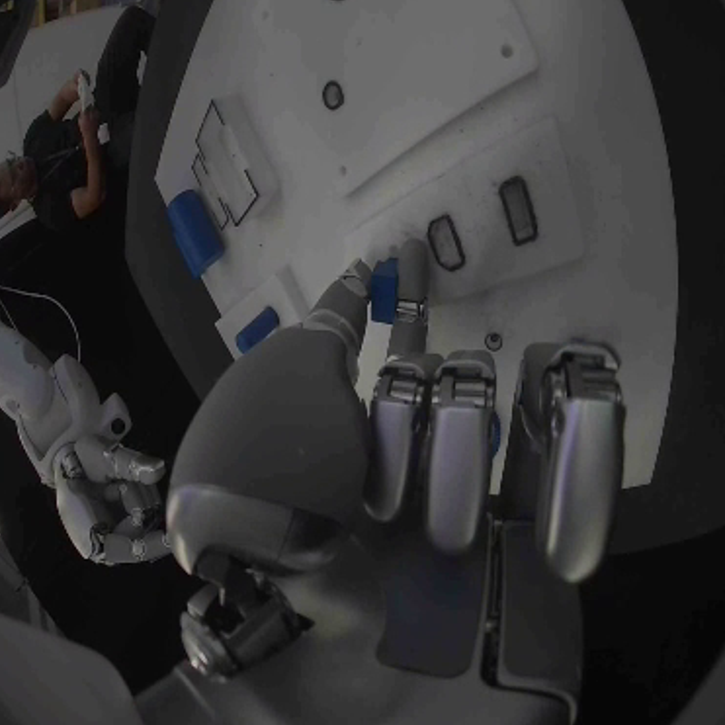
more remote of the point at (182,305) and the point at (452,241):
The point at (182,305)
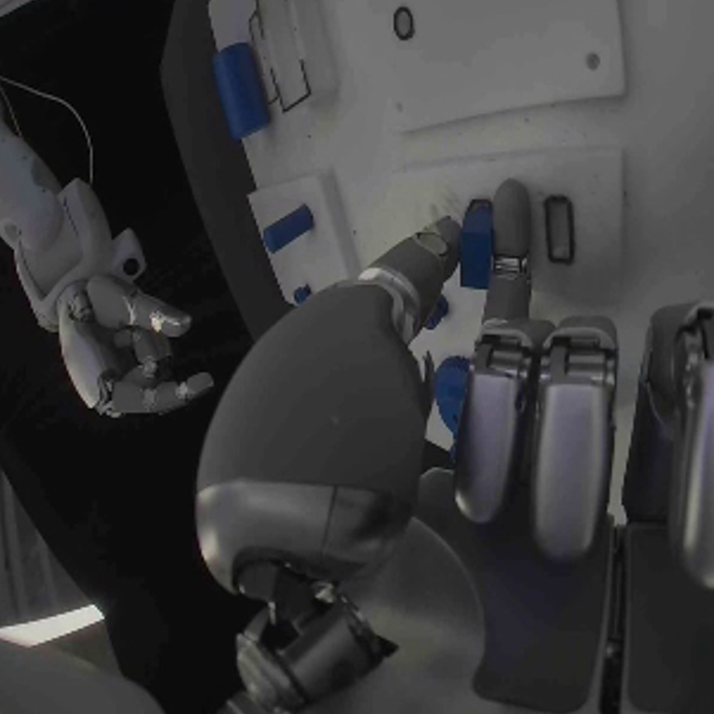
more remote of the point at (432,179) and the point at (553,27):
The point at (432,179)
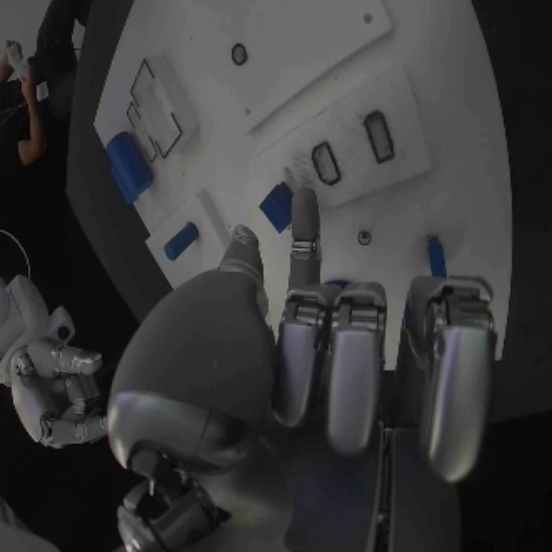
more remote of the point at (244,52) and the point at (187,77):
The point at (187,77)
